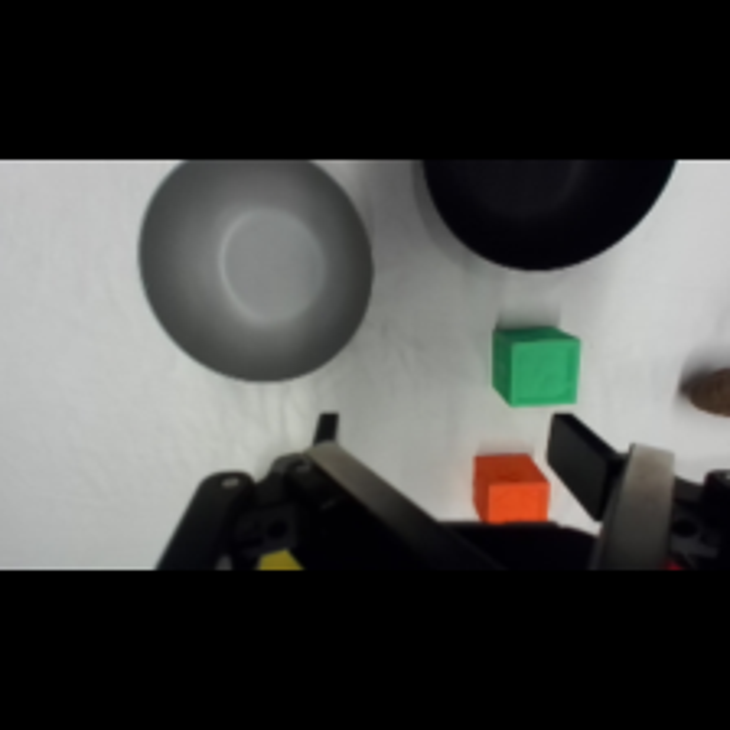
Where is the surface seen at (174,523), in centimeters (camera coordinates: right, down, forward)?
(-21.0, 16.8, 43.1)

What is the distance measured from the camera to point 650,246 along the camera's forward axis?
345 millimetres

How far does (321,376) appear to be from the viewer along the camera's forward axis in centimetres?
38.1

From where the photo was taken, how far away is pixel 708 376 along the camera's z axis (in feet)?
1.14

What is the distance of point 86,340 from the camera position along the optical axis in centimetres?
37.5

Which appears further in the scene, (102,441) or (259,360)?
(102,441)

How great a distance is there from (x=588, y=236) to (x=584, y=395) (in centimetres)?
16.1

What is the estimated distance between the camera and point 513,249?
1.009 feet

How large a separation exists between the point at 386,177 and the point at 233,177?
0.12 metres

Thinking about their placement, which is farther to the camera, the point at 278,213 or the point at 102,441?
the point at 102,441

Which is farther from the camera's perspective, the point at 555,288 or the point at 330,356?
the point at 555,288

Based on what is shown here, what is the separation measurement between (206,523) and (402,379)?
305 millimetres

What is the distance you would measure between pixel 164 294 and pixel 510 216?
0.956ft

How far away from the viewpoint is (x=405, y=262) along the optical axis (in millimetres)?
350

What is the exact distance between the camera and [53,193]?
1.111 feet

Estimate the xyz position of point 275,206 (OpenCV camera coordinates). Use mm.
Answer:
(-79, -141, 339)

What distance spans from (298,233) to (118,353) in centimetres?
20.9

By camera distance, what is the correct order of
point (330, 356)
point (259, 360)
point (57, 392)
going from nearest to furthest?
point (330, 356)
point (259, 360)
point (57, 392)

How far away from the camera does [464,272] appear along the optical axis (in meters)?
0.35

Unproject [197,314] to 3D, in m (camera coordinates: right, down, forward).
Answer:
(-0.146, -0.048, 0.339)

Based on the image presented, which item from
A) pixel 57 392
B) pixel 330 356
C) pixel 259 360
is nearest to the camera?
pixel 330 356

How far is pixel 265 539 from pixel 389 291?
0.28 meters

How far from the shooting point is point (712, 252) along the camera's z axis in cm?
34.6
